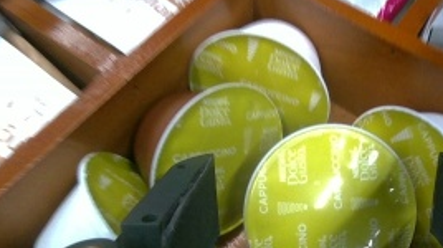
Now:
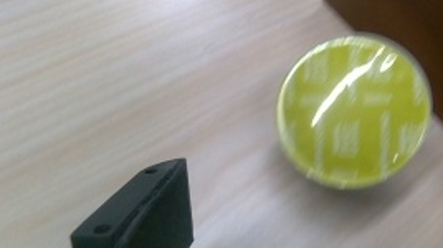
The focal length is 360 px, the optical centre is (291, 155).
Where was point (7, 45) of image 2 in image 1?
out of view
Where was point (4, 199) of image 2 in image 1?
out of view
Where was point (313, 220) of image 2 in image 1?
out of view
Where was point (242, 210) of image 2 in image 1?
out of view
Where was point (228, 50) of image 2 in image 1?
out of view
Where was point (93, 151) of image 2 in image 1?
out of view
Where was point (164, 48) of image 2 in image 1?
out of view
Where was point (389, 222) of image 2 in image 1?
out of view
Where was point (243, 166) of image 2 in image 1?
out of view
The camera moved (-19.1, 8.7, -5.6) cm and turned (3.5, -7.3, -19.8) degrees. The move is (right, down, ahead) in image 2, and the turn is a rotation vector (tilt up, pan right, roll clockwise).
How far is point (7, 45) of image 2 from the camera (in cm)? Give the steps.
In image 1: out of view, so can't triangulate
Estimated depth ≈ 16.6 cm
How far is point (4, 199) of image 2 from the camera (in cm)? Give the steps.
In image 1: out of view, so can't triangulate
Estimated depth ≈ 13.7 cm
